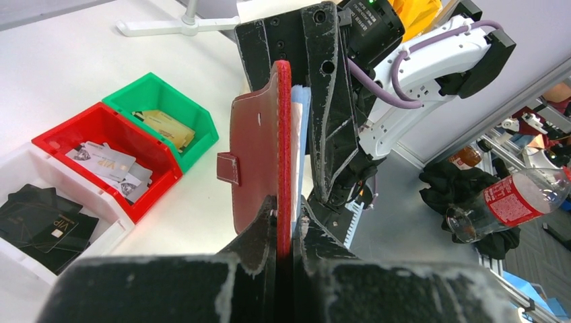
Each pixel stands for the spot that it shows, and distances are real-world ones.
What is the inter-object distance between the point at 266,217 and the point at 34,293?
1.486 ft

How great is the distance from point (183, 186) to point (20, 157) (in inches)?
9.26

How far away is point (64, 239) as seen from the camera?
1.347 feet

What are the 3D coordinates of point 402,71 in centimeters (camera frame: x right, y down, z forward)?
(13.9, -11.2, 35.8)

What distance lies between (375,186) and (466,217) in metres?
0.263

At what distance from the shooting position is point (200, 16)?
0.955m

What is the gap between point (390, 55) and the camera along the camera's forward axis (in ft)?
1.157

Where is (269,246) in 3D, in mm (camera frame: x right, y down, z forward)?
(-6, 24, 82)

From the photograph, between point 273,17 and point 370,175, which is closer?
point 273,17

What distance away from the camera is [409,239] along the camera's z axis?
735mm

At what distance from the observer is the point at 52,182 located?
0.439m

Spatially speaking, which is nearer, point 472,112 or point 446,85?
point 446,85

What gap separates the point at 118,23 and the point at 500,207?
0.998 m

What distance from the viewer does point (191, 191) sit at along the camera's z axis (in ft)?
1.819

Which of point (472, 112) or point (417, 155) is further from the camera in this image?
point (417, 155)

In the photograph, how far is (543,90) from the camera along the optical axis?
2.260 ft

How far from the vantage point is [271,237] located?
0.295ft
